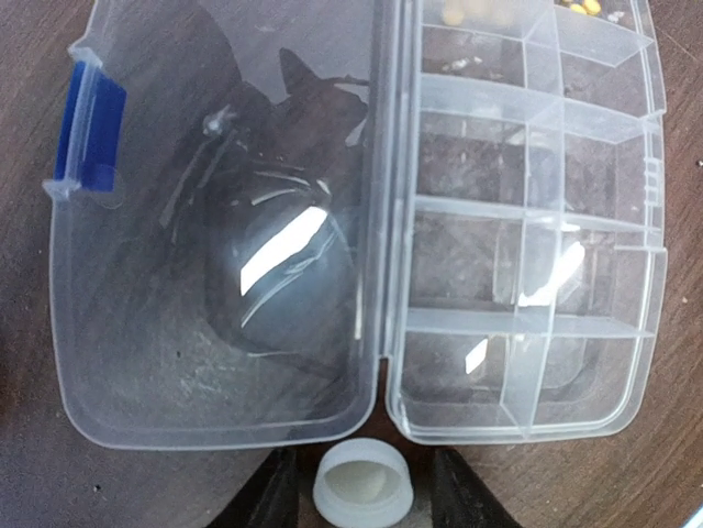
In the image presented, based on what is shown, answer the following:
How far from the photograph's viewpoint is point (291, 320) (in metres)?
0.09

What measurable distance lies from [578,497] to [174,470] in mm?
134

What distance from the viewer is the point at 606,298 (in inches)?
3.36

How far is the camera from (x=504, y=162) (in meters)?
0.08

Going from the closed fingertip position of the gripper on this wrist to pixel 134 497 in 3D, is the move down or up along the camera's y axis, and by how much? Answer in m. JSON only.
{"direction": "down", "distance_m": 0.027}

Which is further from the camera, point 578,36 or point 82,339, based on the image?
point 82,339

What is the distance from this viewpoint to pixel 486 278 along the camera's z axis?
8.7 cm

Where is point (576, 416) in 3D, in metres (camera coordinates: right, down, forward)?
(0.055, 0.036, 0.080)

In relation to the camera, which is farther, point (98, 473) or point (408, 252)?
point (98, 473)

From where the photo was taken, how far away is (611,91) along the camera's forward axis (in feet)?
0.26

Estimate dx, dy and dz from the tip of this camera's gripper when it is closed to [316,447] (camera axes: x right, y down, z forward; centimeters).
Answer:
(-1.3, -0.6, 0.1)

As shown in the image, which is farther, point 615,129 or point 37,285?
point 37,285

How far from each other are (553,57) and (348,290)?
0.244ft

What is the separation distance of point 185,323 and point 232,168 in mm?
43

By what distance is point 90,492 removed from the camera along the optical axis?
10.1 cm

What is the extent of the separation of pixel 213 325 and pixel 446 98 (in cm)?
8.0

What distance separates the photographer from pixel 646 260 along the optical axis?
7.2 centimetres

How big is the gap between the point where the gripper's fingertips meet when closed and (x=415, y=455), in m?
0.01

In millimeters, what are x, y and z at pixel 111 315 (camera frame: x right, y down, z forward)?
(-74, 12, 93)

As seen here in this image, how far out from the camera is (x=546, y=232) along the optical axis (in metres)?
0.07

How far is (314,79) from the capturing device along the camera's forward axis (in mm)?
84

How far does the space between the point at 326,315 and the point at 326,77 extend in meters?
0.06

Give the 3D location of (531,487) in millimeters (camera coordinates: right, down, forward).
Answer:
(53, 66, 94)

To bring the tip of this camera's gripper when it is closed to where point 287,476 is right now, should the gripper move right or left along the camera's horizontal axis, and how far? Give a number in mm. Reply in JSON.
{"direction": "left", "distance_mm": 19}

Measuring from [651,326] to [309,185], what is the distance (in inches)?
3.57
